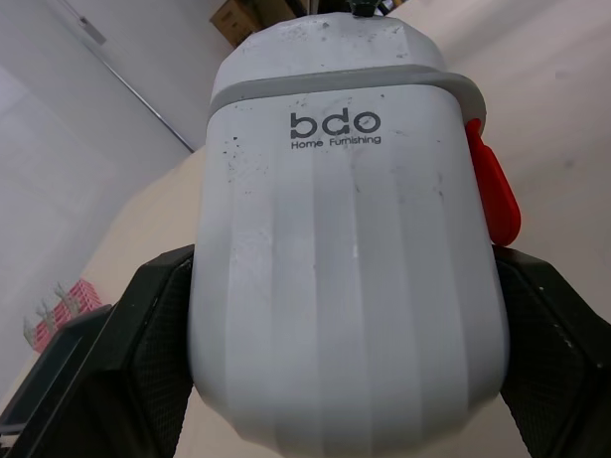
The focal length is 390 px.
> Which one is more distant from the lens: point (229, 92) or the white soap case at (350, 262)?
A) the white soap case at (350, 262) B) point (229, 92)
B) point (229, 92)
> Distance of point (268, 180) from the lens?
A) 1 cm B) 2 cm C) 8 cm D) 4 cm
C) 8 cm
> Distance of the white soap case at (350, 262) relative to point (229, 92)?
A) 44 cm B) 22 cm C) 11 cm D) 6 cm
D) 6 cm
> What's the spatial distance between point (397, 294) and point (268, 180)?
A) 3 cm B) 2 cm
A) 3 cm
